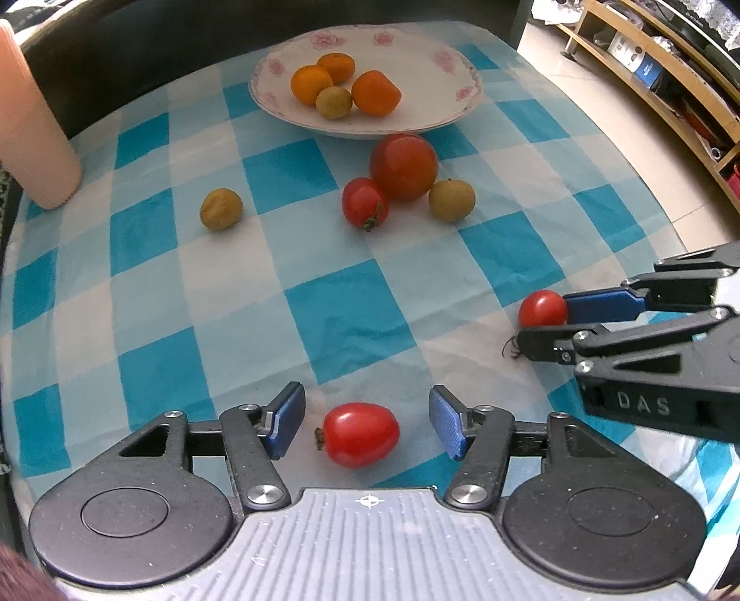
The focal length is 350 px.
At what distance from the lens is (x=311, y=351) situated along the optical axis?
6.98 inches

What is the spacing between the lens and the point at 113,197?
20.8 cm

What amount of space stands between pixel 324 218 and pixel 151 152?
0.18m

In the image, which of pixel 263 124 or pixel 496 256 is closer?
pixel 496 256

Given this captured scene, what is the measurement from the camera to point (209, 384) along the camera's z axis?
6.58 inches

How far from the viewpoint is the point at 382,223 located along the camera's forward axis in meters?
0.21

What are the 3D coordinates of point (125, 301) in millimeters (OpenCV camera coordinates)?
(-154, -7, 179)

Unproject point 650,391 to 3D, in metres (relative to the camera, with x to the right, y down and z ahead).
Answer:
(0.091, 0.025, 0.083)

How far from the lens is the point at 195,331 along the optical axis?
17.7cm

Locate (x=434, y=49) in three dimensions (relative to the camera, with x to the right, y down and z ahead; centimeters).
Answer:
(6.1, -24.4, 24.7)

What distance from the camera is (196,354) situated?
172mm

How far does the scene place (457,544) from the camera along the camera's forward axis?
4.7cm

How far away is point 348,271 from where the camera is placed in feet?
0.64

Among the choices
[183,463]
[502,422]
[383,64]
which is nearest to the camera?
[183,463]

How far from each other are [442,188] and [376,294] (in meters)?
0.07

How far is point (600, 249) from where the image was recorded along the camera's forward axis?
210mm

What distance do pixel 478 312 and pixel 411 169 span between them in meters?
0.09

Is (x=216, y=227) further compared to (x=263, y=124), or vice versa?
(x=263, y=124)

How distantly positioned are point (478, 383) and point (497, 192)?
0.14 metres

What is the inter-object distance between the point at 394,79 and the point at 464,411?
27.9cm

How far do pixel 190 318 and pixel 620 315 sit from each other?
23.6cm

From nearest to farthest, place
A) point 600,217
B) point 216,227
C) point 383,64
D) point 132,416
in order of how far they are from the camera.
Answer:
point 132,416
point 216,227
point 600,217
point 383,64

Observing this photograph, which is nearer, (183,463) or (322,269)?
(183,463)
